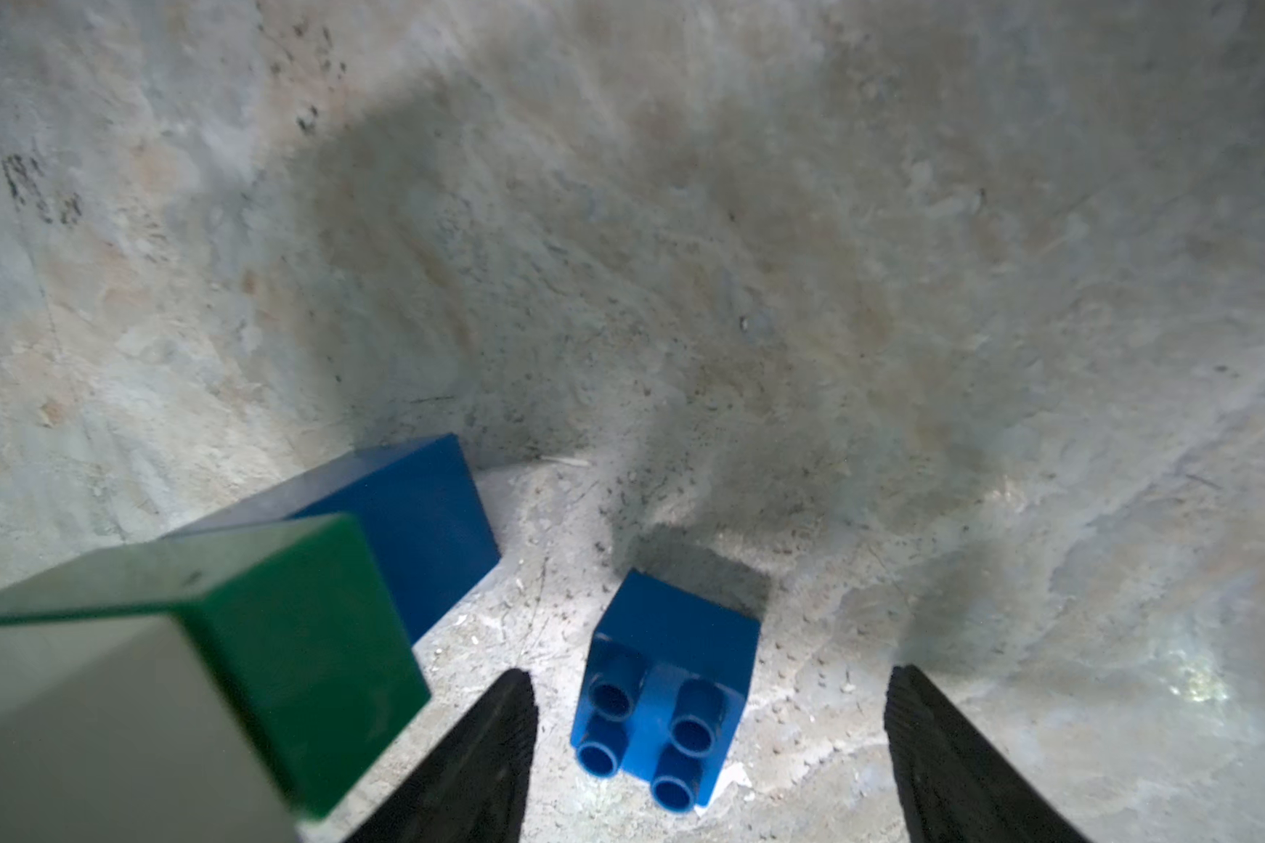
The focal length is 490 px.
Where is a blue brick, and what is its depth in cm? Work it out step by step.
Pixel: (672, 653)
Endpoints: (587, 666), (737, 723)
Size in the image = sqrt((737 - 587)**2 + (723 - 666)**2) = 160 px
True size ~ 3.1 cm
Distance from the camera = focal length * true size / size in the image = 490 * 3.1 / 160 = 9.5 cm
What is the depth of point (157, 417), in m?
0.131
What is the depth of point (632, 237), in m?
0.089
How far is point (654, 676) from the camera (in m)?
0.094
